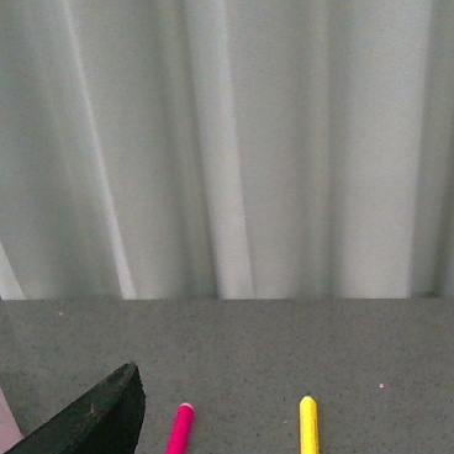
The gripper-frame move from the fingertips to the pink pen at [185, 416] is 11 centimetres to the left, 27 centimetres down and 25 centimetres forward.
